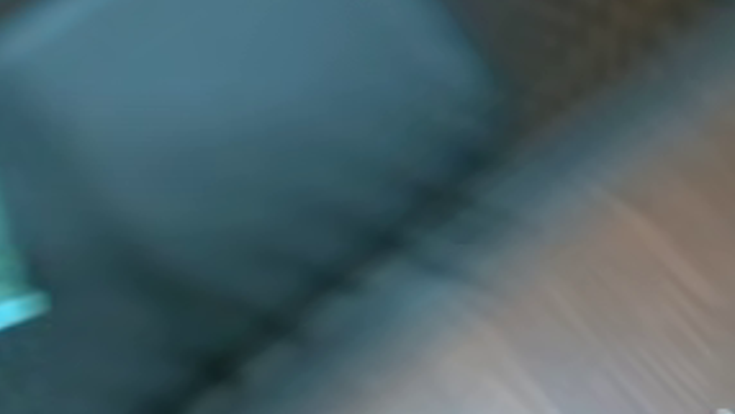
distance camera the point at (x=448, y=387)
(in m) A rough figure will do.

0.48

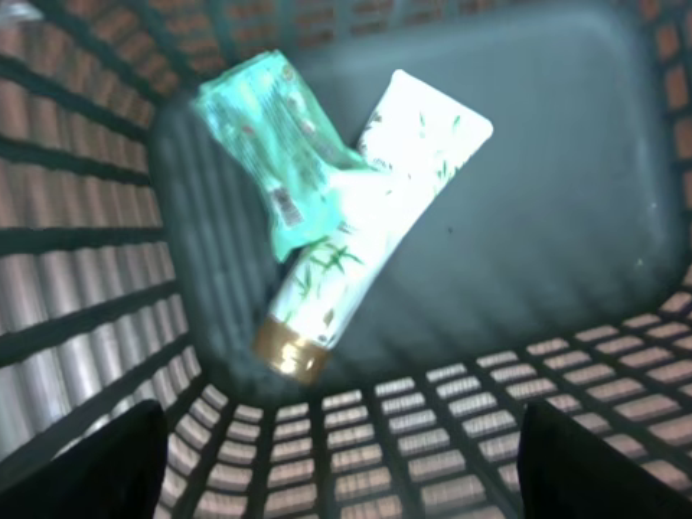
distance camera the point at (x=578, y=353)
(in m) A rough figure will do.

0.30

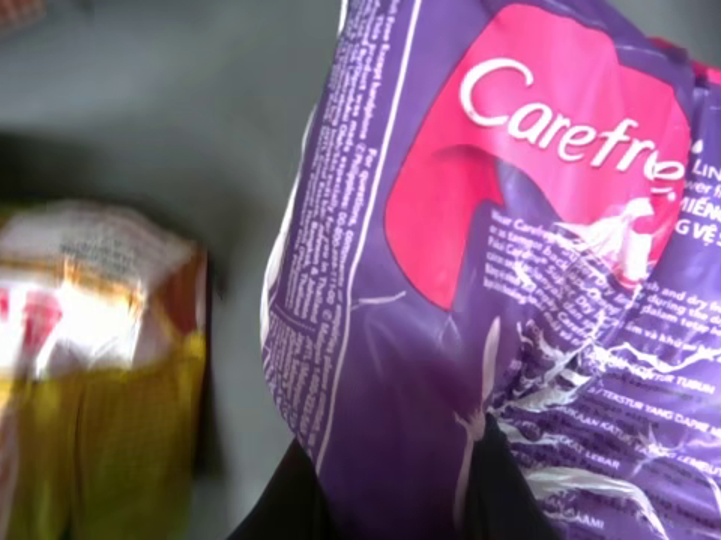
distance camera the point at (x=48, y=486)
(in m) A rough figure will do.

0.09

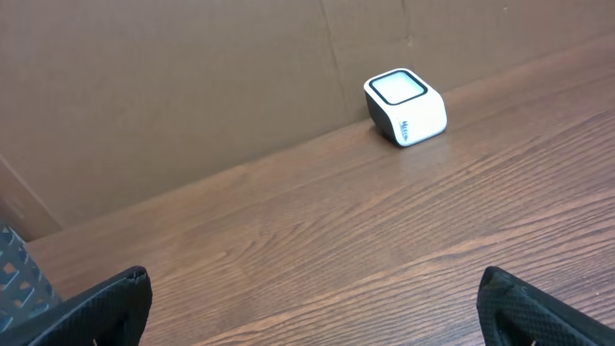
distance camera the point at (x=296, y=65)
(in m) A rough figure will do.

0.56

